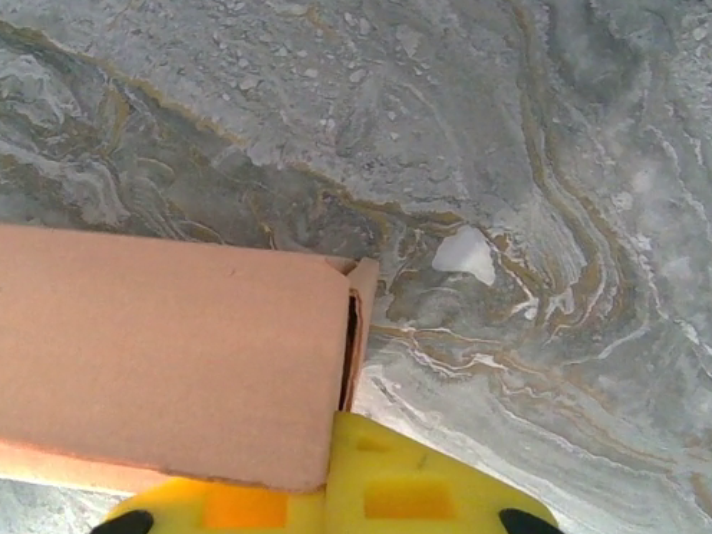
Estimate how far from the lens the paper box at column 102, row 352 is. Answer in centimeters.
8.7cm
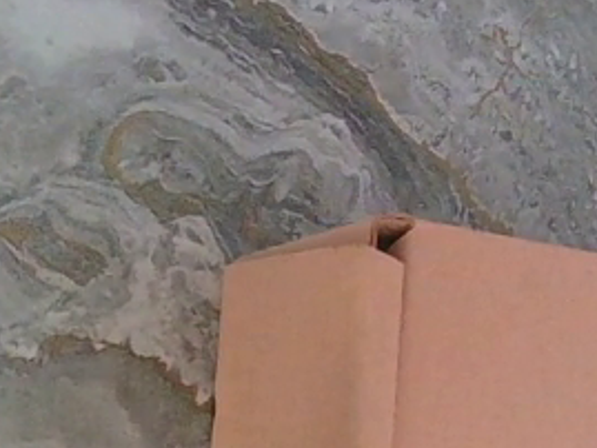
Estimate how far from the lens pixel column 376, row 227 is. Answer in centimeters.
10.4cm
